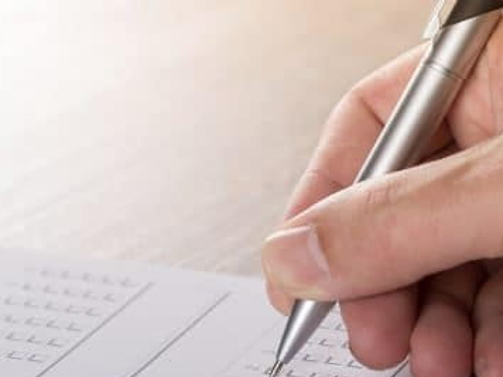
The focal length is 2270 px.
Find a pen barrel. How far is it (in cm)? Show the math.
Pixel: (428, 95)
Edges: (361, 181), (492, 10)
Apparent span = sqrt((492 - 361)^2 + (181 - 10)^2) = 215 px
Real span ≈ 5.0 cm
Depth = focal length * real span / apparent span = 2270 * 5.0 / 215 = 52.8 cm
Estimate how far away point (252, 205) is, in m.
0.631
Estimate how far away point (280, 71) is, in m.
0.731
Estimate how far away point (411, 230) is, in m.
0.487
